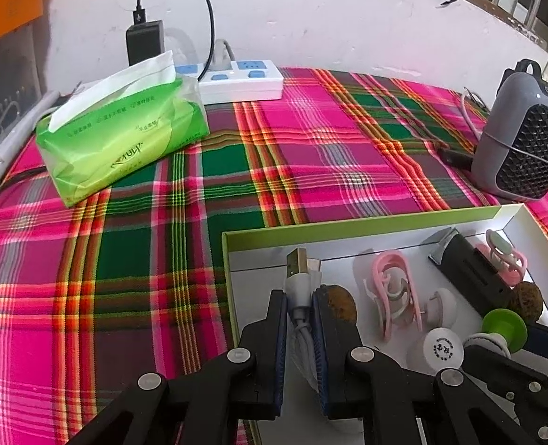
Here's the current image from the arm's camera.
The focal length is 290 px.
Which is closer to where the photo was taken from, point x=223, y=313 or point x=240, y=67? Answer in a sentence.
Of point x=223, y=313 and point x=240, y=67, the lower depth value goes to point x=223, y=313.
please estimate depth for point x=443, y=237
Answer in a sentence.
The estimated depth of point x=443, y=237 from the camera is 0.167m.
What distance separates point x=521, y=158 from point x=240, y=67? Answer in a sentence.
The direct distance between point x=521, y=158 and point x=240, y=67 works out to 0.319m.
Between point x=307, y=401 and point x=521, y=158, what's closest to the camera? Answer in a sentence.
Looking at point x=307, y=401 and point x=521, y=158, what sits nearer the lens is point x=307, y=401.
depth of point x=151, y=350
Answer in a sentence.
Seen from the camera, point x=151, y=350 lies at a depth of 0.129m.
